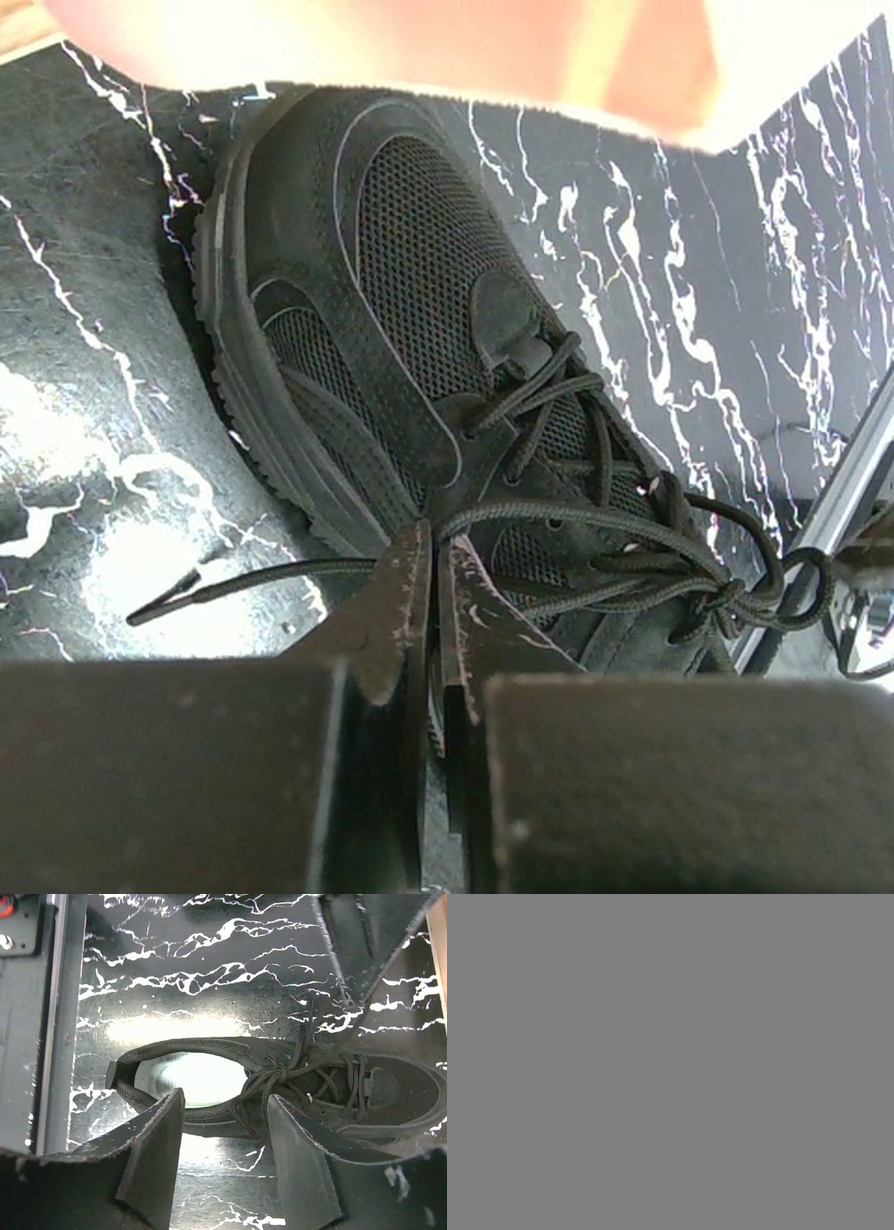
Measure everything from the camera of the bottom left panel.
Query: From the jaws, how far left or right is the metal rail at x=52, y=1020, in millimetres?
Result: 203mm to the left
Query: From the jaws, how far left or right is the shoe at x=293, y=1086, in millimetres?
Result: 46mm to the right
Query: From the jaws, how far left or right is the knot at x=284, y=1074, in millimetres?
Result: 39mm to the right
